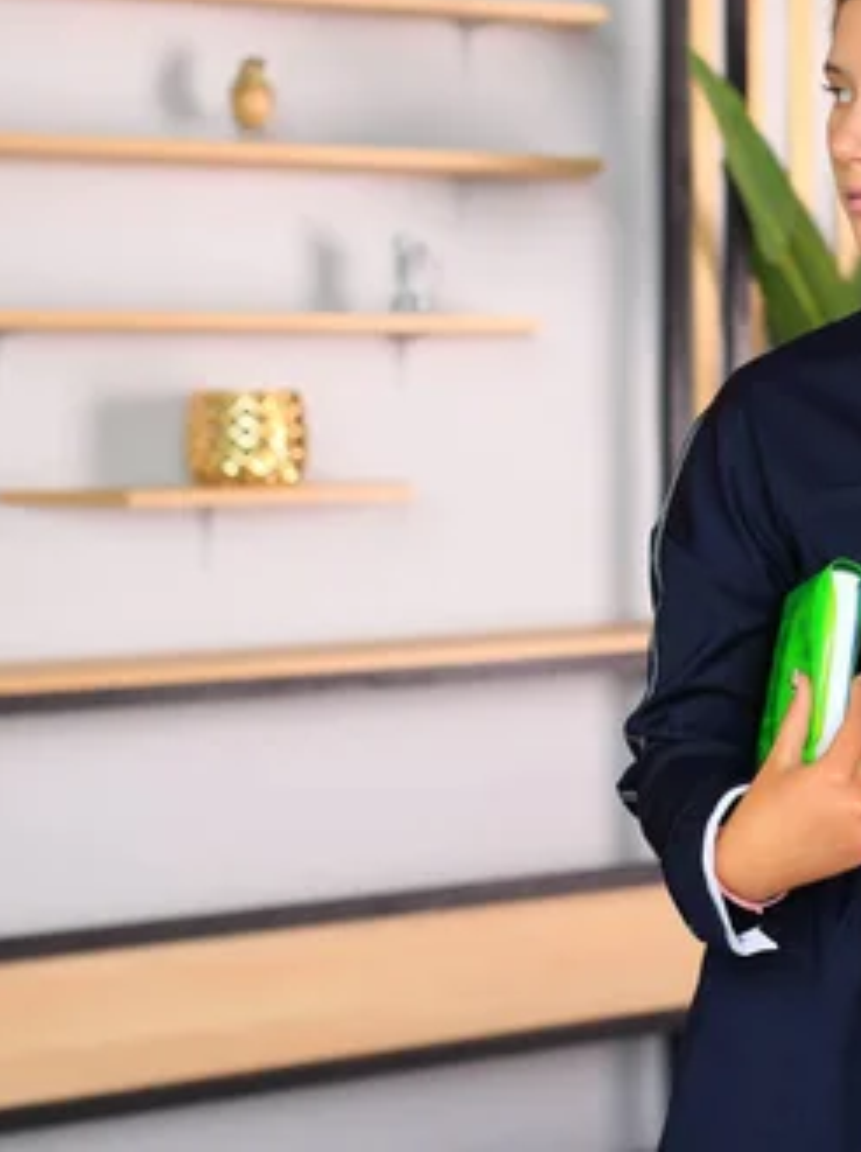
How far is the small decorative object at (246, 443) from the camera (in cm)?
373.6
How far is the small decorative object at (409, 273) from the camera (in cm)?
392.6
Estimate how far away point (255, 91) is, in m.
3.775
